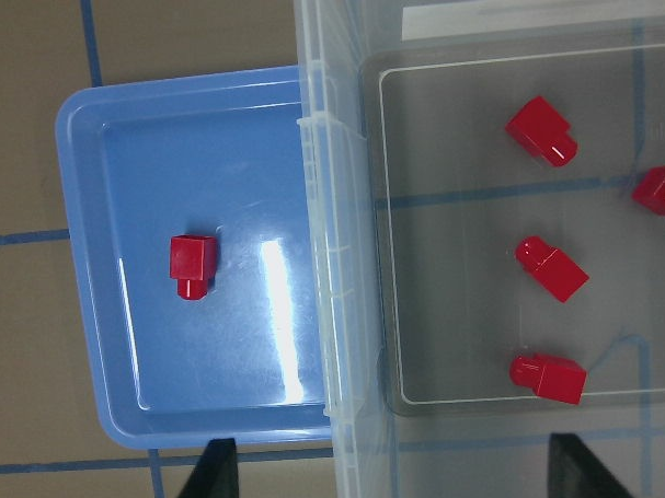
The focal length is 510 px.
Sideways, where's the blue tray @ column 165, row 159 compared to the fingertips?
Best guess: 18.5cm left.
Sideways, where's the box @ column 424, row 194 compared to the fingertips?
Best guess: 5.4cm right.
Up or down from the gripper's aim in the wrist cam: how far to the blue tray @ column 165, row 159?
Looks like 12.2cm up.
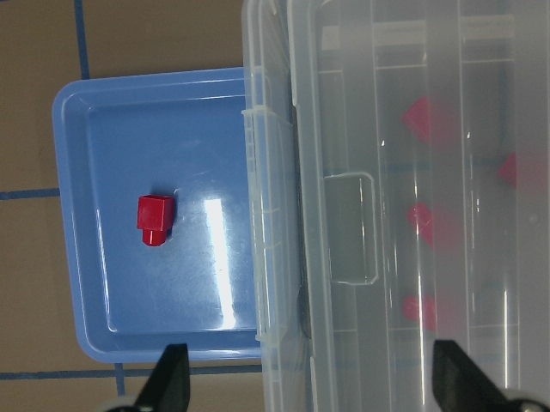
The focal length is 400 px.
Sideways, where's the blue tray @ column 136, row 136 compared to the fingertips?
Best guess: 18.2cm left.
Up or down from the gripper's aim in the wrist cam: how far to the blue tray @ column 136, row 136?
Looks like 10.8cm up.
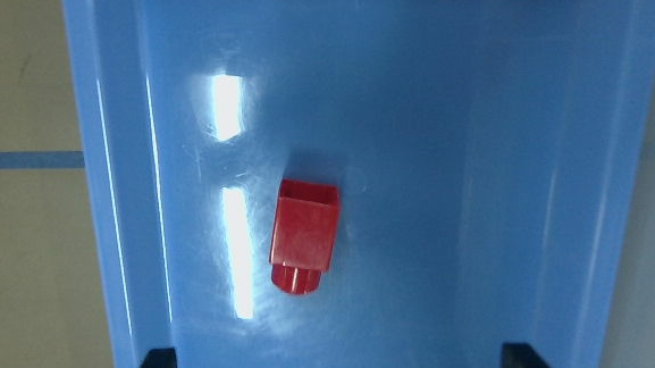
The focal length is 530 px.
Sideways, where's the blue tray @ column 439, row 57 compared to the fingertips?
Best guess: 5.8cm right.
Up or down from the gripper's aim in the wrist cam: how far to the blue tray @ column 439, row 57?
Looks like 10.1cm up.
